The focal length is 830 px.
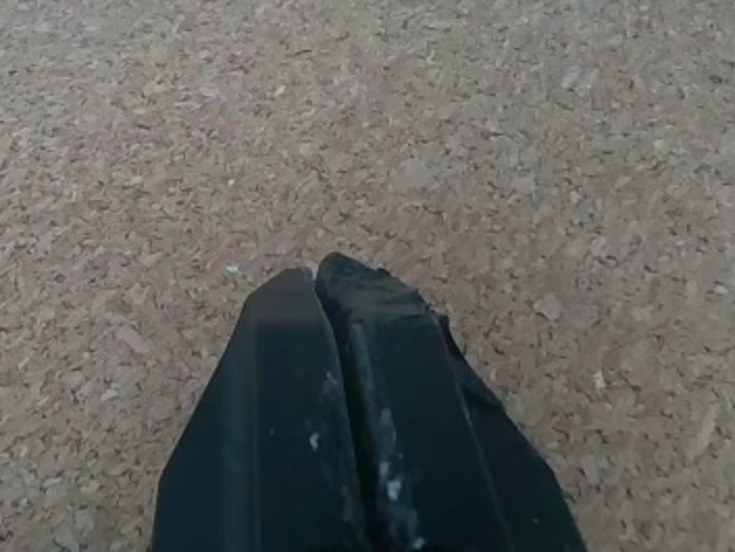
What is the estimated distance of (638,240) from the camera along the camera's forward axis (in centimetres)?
11.9

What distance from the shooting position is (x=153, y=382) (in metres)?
0.102

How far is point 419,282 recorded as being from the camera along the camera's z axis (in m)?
0.113

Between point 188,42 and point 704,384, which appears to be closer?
point 704,384

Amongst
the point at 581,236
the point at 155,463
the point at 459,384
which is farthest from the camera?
the point at 581,236

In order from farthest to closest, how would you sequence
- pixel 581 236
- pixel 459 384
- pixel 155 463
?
pixel 581 236
pixel 155 463
pixel 459 384

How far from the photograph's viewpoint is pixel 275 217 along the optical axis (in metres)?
0.118

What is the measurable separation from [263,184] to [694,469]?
6.7 centimetres

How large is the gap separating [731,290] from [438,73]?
0.183 feet

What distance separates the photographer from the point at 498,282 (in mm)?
114

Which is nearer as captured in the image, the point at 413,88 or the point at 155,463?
the point at 155,463

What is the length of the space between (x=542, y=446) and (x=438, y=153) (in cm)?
4.8

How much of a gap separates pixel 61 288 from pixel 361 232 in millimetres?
43

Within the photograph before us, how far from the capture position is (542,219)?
120 millimetres

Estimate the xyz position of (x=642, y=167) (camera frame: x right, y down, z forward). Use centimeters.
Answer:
(4.0, -1.6, 12.7)

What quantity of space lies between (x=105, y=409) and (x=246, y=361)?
3.3cm

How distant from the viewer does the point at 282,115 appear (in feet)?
0.430

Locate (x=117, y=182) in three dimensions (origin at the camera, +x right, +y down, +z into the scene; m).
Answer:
(-0.038, -0.014, 0.121)

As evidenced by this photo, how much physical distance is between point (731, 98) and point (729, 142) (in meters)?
0.011

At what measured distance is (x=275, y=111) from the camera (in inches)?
5.18

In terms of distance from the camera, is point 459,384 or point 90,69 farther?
point 90,69

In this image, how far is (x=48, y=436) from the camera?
0.317ft

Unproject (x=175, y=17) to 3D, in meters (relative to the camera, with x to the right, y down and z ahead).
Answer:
(-0.035, -0.048, 0.146)
